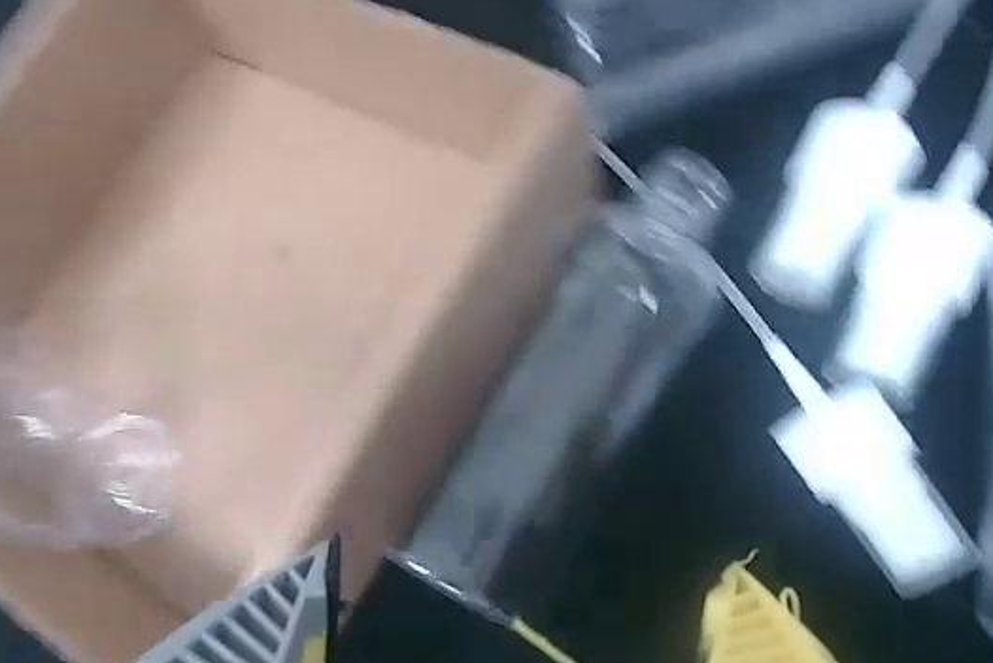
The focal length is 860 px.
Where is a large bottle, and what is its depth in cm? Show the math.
Position in the image: (635, 301)
Opposite edges: (469, 590), (711, 164)
Size in pixels = √((711 - 469)² + (590 - 164)²) = 490 px
Physical size ≈ 12.4 cm
Depth = focal length × physical size / size in pixels = 860 × 12.4 / 490 = 21.8 cm
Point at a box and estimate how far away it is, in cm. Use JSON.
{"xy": [274, 206], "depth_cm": 26.2}
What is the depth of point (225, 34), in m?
0.27
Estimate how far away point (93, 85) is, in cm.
26.2
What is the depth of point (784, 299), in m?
0.21
